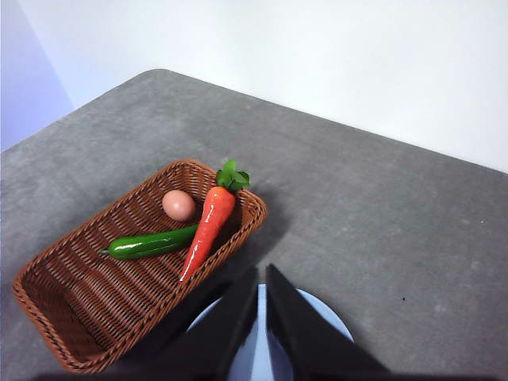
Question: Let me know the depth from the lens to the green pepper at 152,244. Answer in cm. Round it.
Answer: ~49 centimeters.

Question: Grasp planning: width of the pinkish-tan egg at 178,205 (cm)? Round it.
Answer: ~5 centimeters.

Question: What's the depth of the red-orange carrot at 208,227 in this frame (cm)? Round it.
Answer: ~47 centimeters.

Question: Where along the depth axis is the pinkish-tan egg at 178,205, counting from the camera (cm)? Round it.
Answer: ~53 centimeters.

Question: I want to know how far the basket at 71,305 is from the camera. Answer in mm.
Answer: ~464 millimeters.

